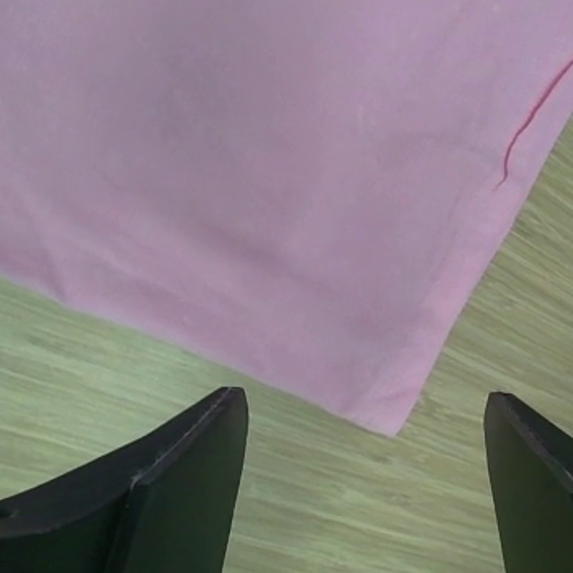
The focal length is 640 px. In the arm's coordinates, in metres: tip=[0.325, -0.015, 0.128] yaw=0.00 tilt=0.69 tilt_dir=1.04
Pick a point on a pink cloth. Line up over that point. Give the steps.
Pink cloth: pixel (260, 149)
Going straight down, the gripper lands at: (254, 290)
Gap right in the picture ≈ 0.005 m
Gap up in the picture ≈ 0.054 m
Picture right, in the arm's axes = (cos(yaw), sin(yaw)) = (cos(0.00), sin(0.00)) = (1.000, 0.000)
Picture up, in the arm's axes = (-sin(yaw), cos(yaw)) = (0.000, 1.000)
Move = gap right × picture right + gap up × picture up = 0.005 × (1.000, 0.000) + 0.054 × (0.000, 1.000) = (0.005, 0.054) m
Target = tip + move = (0.325, -0.015) + (0.005, 0.054) = (0.330, 0.039) m
Length of the move = √(0.005² + 0.054²) = 0.054 m
Lined up before the move (within 0.02 m)? 0.054 ≥ 0.02, so no
